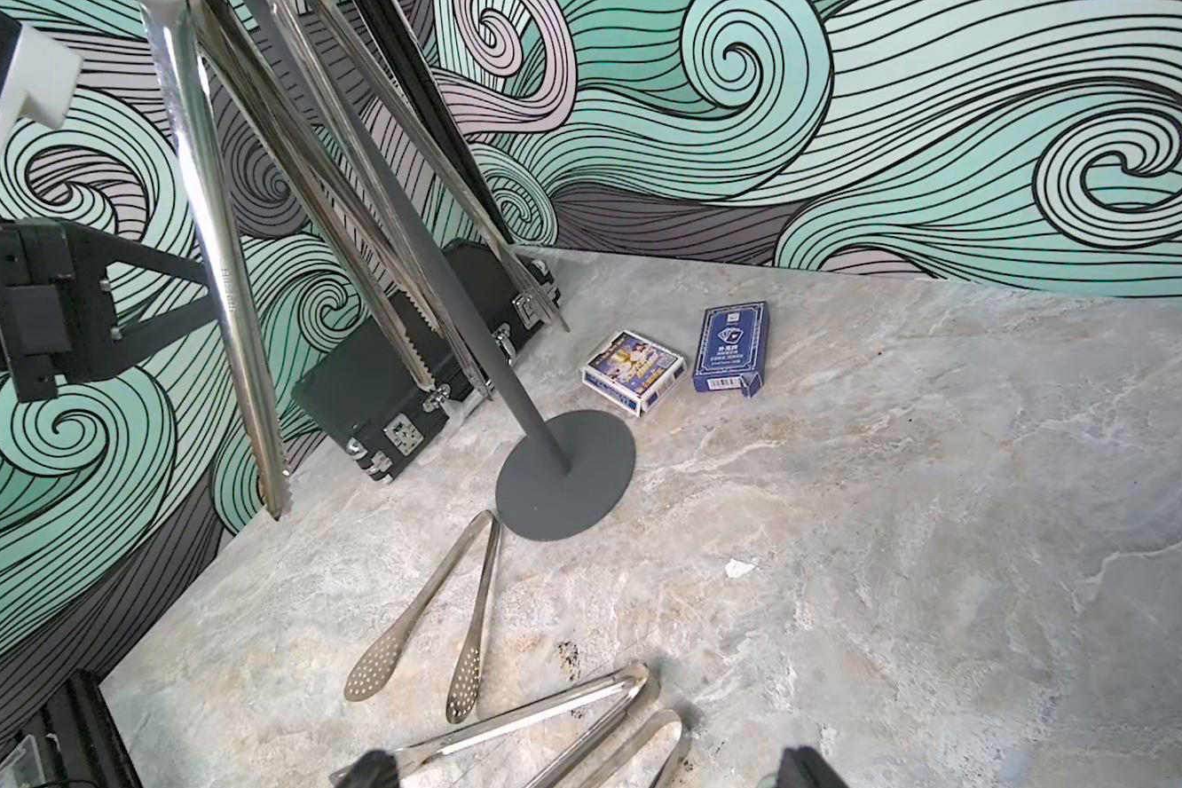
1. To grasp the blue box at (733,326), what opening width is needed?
Around 2.4 inches across.
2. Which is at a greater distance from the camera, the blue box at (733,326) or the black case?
It would be the black case.
